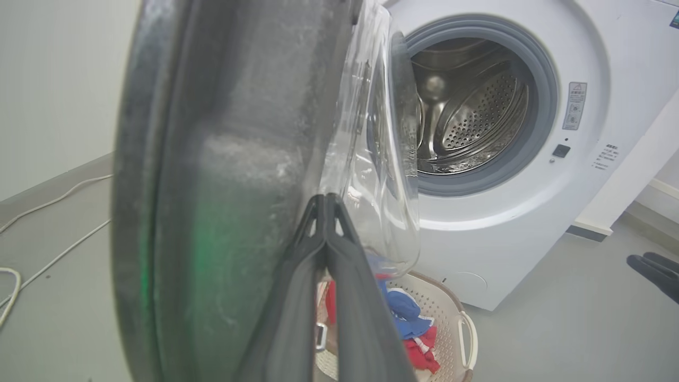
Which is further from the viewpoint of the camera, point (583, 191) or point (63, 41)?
point (63, 41)

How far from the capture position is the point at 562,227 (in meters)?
0.521

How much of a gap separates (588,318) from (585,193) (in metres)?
0.573

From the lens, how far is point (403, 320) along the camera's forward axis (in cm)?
54.2

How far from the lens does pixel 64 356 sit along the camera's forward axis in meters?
0.465

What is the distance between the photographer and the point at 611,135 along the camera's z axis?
41.9 centimetres

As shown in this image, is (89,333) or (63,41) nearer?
(89,333)

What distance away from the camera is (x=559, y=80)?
0.419m

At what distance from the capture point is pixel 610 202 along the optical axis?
1.042 meters

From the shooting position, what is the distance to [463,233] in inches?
23.14

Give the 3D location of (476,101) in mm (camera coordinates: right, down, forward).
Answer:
(433, -259, 799)

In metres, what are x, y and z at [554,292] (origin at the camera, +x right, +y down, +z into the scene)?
(0.719, 0.356, 0.831)

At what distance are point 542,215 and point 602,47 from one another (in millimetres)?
312

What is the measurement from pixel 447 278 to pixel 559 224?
279 millimetres

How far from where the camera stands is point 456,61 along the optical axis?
2.426 feet

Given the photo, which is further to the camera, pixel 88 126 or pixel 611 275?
pixel 611 275

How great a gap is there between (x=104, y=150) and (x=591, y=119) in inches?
51.87
